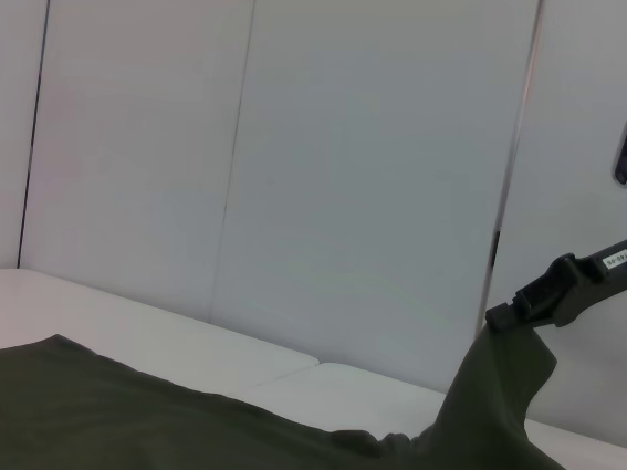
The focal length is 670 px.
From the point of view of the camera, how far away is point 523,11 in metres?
0.798

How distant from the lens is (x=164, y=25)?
3.388 feet

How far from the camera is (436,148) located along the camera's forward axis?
33.20 inches

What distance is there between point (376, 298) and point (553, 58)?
1.162 ft

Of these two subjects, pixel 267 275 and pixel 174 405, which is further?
pixel 267 275

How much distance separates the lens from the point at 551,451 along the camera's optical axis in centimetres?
67.9

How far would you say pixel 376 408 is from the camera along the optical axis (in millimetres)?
724

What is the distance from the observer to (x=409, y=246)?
0.857m

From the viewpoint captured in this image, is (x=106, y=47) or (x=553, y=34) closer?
(x=553, y=34)

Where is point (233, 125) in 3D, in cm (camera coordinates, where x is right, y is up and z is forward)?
(-11.6, 15.9, 98.0)

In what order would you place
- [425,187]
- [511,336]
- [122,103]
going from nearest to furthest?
[511,336], [425,187], [122,103]

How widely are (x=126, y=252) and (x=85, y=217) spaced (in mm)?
101

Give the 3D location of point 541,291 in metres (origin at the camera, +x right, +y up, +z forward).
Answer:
(0.189, -0.047, 0.565)

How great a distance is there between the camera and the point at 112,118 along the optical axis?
42.42 inches

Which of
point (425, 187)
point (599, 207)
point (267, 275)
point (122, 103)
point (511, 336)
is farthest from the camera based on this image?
point (122, 103)

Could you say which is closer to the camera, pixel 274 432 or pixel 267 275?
pixel 274 432

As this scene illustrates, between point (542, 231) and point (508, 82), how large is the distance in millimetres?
180

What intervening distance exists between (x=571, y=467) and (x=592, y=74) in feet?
1.379

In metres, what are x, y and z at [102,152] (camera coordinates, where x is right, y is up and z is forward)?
(-0.339, 0.133, 1.086)

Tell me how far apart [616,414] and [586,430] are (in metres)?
0.037

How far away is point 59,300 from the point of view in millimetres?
969

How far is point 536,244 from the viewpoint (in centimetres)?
78.8

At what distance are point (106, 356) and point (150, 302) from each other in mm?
331
